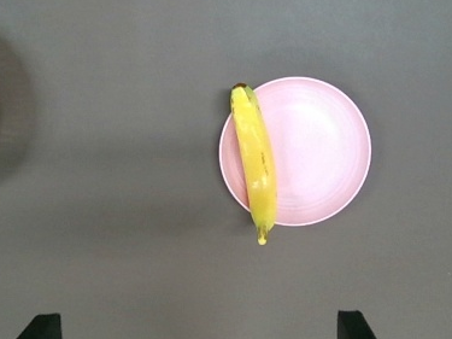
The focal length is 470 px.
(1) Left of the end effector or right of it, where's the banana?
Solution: right
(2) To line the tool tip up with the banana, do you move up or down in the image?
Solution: up
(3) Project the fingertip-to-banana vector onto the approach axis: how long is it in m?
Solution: 0.412 m
